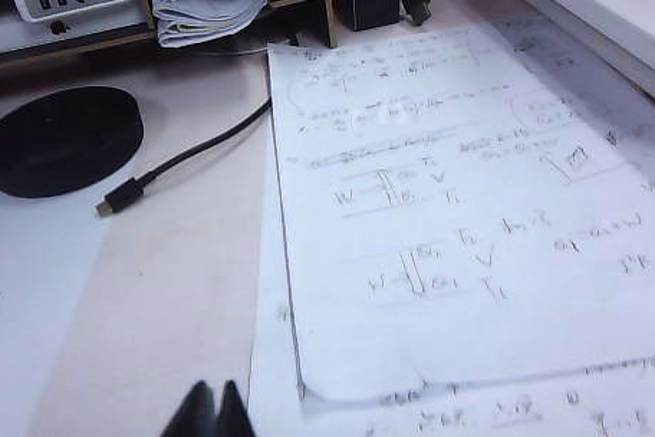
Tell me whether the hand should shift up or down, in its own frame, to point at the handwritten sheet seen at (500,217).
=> Down
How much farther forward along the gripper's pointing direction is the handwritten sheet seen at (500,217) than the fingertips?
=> 18.1 centimetres
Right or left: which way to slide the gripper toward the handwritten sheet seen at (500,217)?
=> Right
